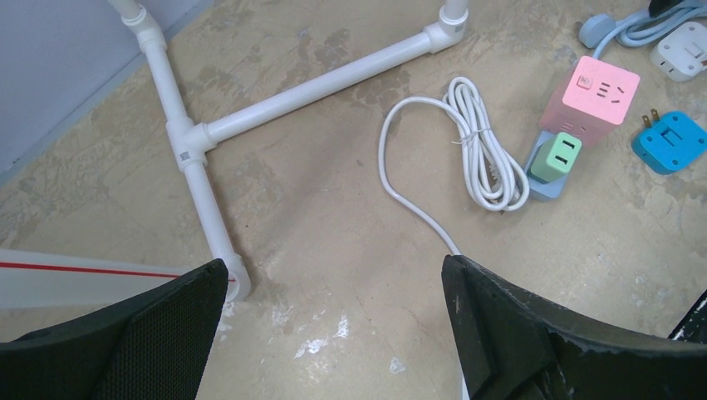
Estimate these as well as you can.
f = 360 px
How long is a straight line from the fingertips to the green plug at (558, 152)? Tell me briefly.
The distance from the fingertips to the green plug at (558, 152) is 29.3 cm.
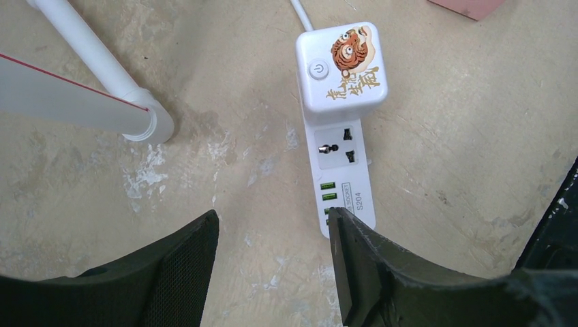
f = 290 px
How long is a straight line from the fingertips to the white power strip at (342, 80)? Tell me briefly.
The distance from the fingertips to the white power strip at (342, 80) is 10.0 cm.
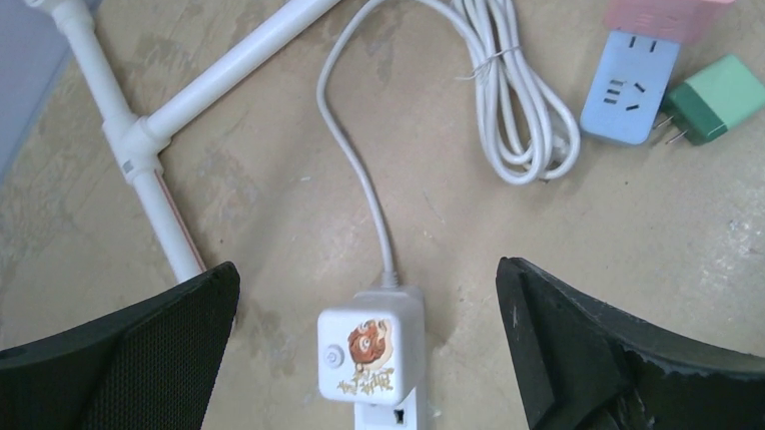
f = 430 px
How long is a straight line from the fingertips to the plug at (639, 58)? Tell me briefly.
The distance from the fingertips to the plug at (639, 58) is 24.0 cm.
